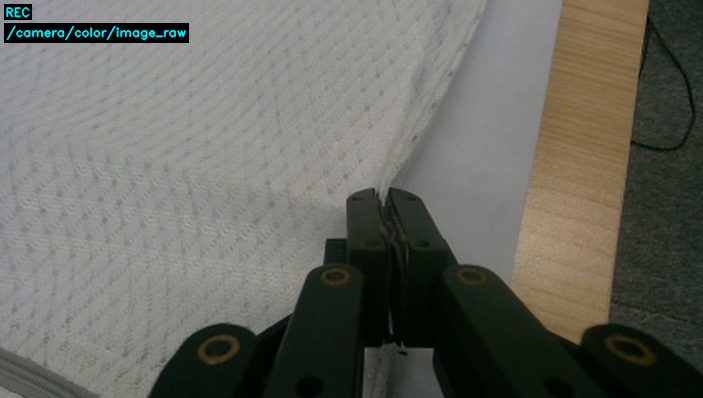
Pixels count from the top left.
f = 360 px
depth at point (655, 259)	71.1 centimeters
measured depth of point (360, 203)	9.4 centimeters
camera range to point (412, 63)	13.4 centimeters
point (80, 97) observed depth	14.9 centimeters
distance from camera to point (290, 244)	10.8 centimeters
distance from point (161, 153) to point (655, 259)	90.0 centimeters
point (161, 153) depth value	13.4 centimeters
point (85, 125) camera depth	14.0 centimeters
